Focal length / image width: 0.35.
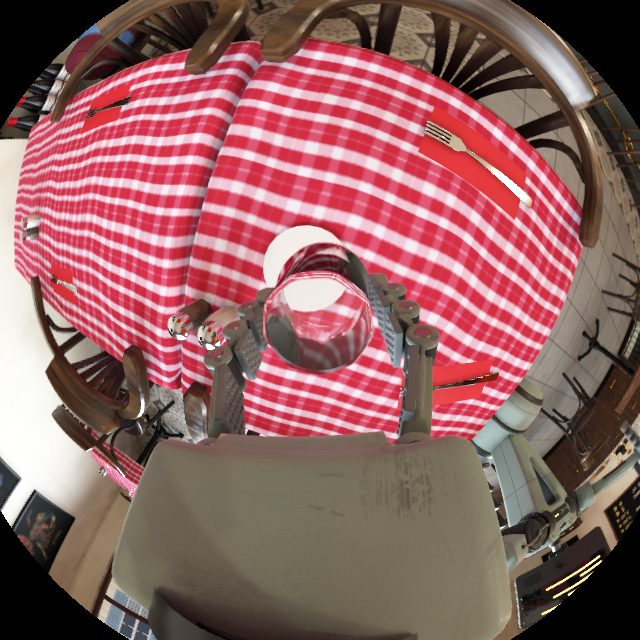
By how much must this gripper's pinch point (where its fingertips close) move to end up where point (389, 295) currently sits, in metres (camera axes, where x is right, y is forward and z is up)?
(0.038, -0.028, 0.003)

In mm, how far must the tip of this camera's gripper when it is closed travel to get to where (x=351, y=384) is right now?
209

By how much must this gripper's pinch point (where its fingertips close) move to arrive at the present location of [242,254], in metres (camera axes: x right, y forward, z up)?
(-0.097, 0.108, 0.070)

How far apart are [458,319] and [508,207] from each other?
18.2cm

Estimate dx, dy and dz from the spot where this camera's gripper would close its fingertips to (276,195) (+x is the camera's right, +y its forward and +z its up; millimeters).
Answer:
(-51, 79, 133)

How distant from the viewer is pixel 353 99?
0.173 meters

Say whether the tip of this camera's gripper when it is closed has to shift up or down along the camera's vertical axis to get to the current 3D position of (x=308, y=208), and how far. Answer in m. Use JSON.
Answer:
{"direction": "up", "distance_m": 0.116}

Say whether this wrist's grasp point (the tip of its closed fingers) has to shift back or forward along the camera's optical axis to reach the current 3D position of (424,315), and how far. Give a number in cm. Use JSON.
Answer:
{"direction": "forward", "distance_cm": 12.5}

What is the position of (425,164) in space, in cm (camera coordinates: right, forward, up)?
(12.5, 20.1, 18.4)

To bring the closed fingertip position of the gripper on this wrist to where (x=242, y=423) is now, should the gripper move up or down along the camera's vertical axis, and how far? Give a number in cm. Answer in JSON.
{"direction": "down", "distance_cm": 5.5}

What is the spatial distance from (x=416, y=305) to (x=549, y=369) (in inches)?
84.02

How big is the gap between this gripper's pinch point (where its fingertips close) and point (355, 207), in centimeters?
14.7

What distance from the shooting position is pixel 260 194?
0.228 m

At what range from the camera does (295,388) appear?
1.088ft

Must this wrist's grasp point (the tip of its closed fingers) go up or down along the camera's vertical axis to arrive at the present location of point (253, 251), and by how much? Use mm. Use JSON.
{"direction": "up", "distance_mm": 73}

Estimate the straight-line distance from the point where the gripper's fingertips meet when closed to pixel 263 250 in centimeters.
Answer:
14.6

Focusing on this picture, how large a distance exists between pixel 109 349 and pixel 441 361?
650mm

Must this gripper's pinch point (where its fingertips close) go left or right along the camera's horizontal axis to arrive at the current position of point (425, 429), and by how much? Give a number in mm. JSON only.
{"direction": "right", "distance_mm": 32}

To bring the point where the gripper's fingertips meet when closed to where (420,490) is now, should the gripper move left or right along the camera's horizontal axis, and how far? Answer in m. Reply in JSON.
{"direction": "right", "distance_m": 0.017}

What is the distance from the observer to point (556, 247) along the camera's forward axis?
0.210m
